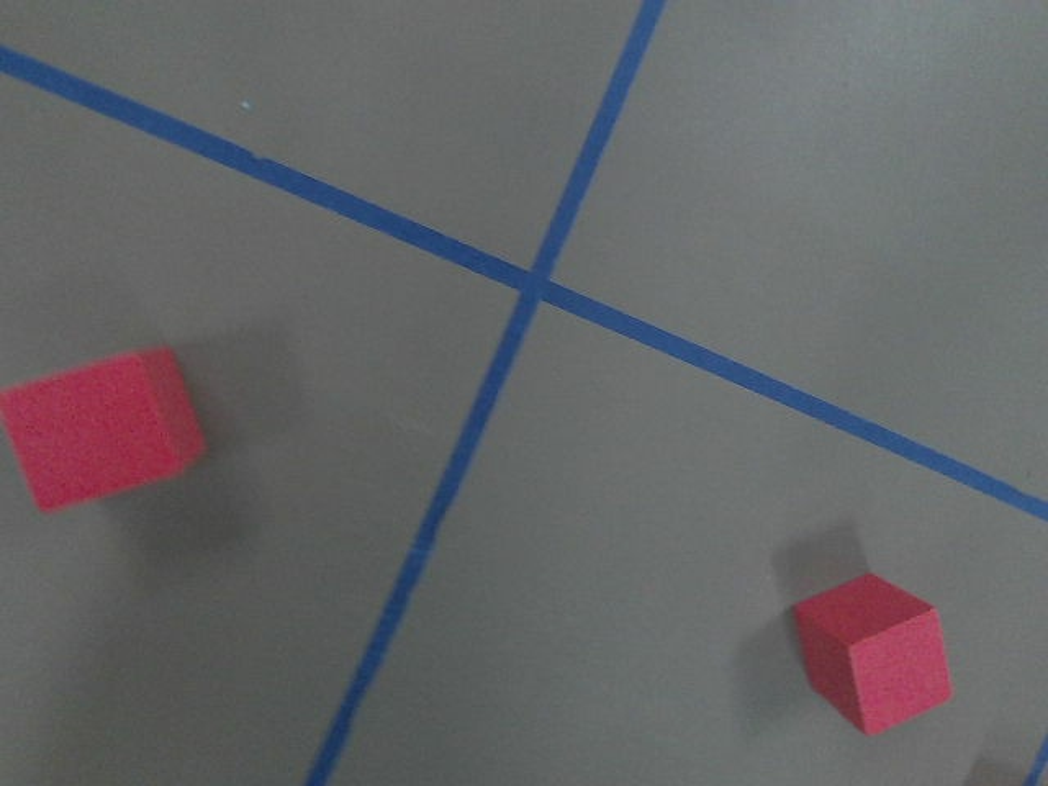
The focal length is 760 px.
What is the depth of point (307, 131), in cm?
32.4
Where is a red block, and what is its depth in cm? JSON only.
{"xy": [107, 426], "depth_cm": 27.6}
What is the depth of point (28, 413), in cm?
27.0
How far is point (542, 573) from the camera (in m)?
0.371
